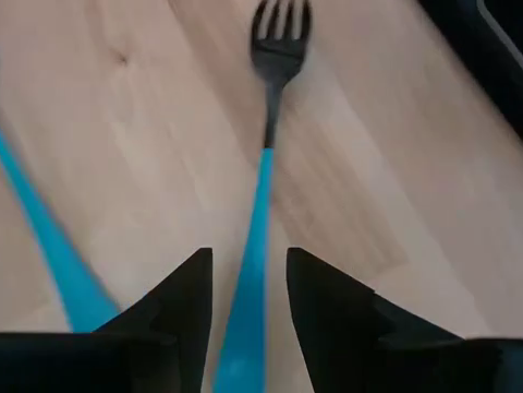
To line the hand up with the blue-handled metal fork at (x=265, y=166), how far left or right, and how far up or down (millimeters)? In its own frame, the gripper should go toward the blue-handled metal fork at (x=265, y=166) by 9 millimetres to the right and 21 millimetres up.
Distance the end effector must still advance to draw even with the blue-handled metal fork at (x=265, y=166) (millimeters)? For the fingertips to be even with the blue-handled metal fork at (x=265, y=166), the arm must advance 36 millimetres.
